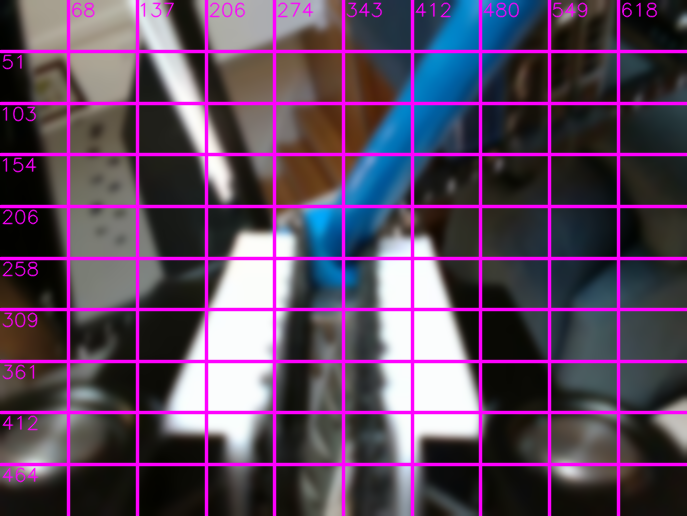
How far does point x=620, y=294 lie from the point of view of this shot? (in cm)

about 106.6 cm

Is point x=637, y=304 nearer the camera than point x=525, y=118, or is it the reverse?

point x=525, y=118

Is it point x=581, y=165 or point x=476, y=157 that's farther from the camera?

point x=581, y=165

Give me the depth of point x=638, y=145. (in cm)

about 108.5 cm

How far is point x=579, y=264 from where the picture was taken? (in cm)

about 105.8 cm

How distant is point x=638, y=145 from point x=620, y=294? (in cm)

about 24.7 cm

